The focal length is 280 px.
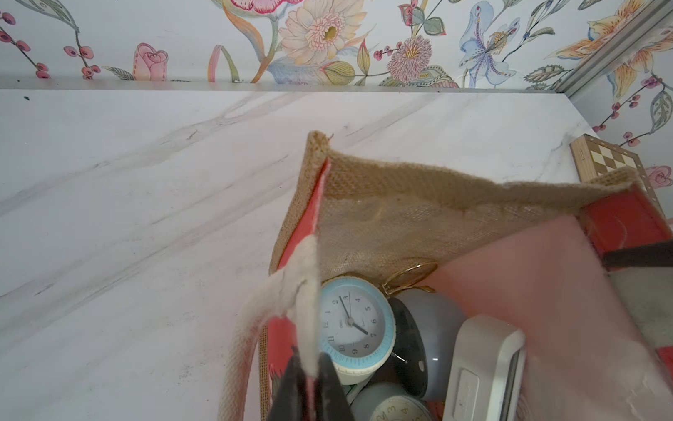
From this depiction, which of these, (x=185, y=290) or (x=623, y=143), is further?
(x=623, y=143)

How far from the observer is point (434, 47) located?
1.767ft

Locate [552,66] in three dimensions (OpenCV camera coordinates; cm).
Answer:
(48.5, -30.5, 68.2)

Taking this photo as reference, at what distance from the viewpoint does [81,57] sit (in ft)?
1.171

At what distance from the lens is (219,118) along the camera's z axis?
396mm

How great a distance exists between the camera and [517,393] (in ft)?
0.628

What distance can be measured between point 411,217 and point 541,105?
680 millimetres

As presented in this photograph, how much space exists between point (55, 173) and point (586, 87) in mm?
1034

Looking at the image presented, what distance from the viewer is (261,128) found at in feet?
1.346

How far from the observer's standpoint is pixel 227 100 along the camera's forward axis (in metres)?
0.413

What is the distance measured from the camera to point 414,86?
594mm

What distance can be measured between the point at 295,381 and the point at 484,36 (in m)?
0.660

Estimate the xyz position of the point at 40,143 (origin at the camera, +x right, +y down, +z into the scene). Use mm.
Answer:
(-357, -75, 305)

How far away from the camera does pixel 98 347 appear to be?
0.242 metres

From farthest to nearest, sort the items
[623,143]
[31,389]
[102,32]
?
[623,143], [102,32], [31,389]

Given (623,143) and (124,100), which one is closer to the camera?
(124,100)

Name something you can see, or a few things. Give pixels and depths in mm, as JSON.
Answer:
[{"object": "white digital alarm clock", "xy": [482, 385], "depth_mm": 179}, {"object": "blue-rimmed twin-bell clock", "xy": [354, 324], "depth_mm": 252}]

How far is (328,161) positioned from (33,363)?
1.068 ft
